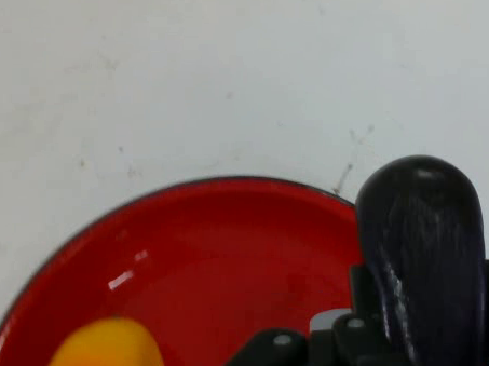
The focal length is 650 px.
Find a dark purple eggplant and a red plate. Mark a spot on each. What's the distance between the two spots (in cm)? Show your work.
Dark purple eggplant: at (417, 206), depth ≈ 18.6 cm
Red plate: at (213, 261), depth ≈ 36.1 cm
Difference across the image ≈ 9.2 cm
Depth difference = 36.1 − 18.6 = 17.5 cm
Straight-line distance = √(difference across the image² + depth difference²) = √(9.2² + 17.5²) = 19.8 cm
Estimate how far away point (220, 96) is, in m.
0.41
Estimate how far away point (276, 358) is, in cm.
13.7
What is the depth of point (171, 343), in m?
0.35
